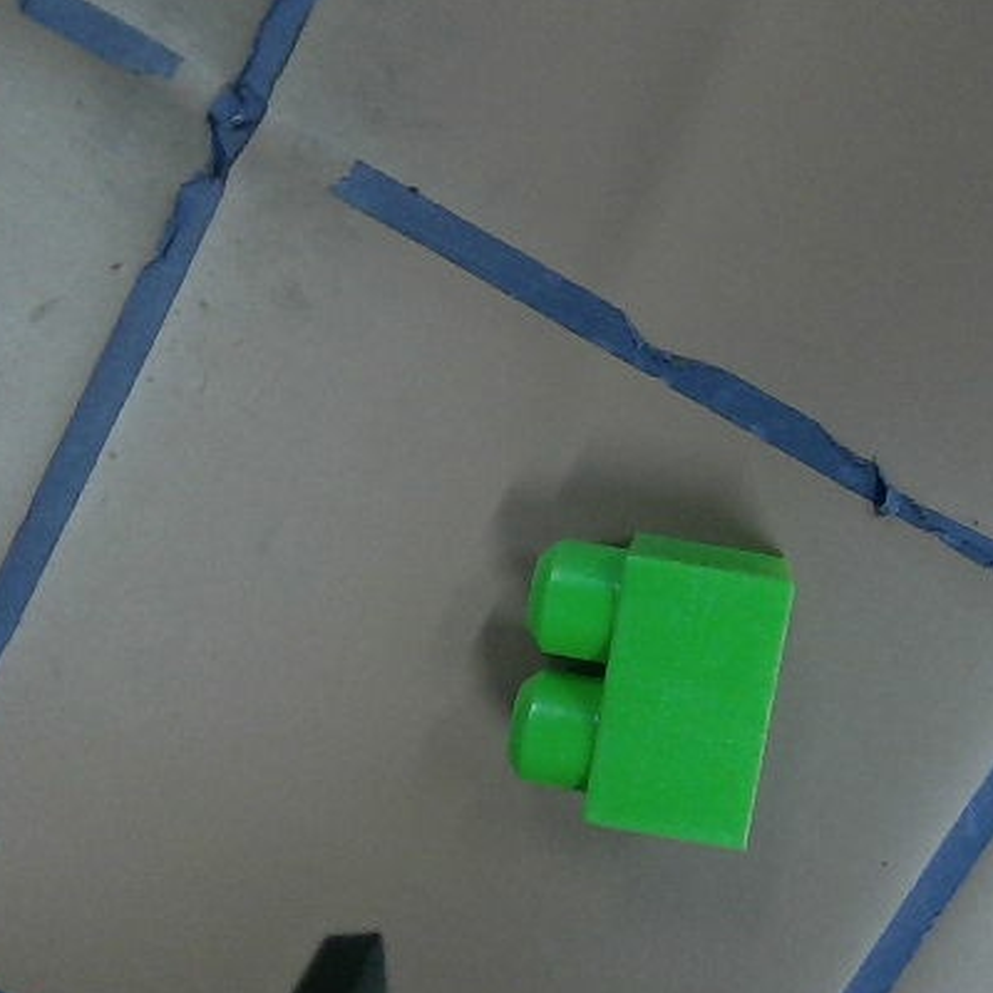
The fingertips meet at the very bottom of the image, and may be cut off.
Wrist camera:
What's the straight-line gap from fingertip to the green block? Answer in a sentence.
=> The green block sits 9.5 cm from the gripper's fingertips.
